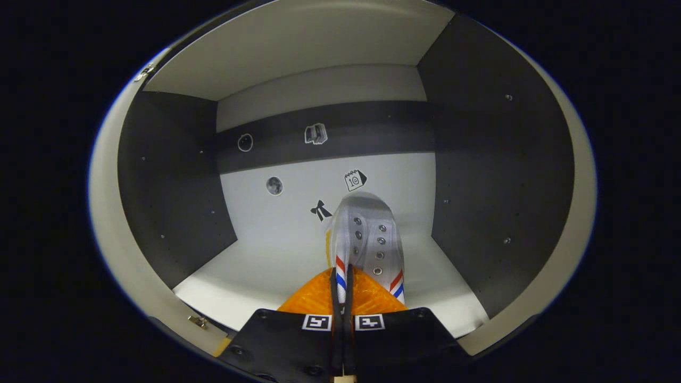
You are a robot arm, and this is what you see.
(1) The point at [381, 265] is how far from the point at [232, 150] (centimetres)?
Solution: Close to 40.6 cm.
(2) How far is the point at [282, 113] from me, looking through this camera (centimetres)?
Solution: 30.5 cm, roughly.
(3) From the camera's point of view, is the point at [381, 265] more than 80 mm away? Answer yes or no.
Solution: Yes
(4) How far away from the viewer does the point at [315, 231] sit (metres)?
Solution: 0.360 m, roughly.
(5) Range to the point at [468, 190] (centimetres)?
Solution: Close to 19.1 cm.
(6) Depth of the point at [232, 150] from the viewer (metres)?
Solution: It's roughly 0.333 m from the lens.
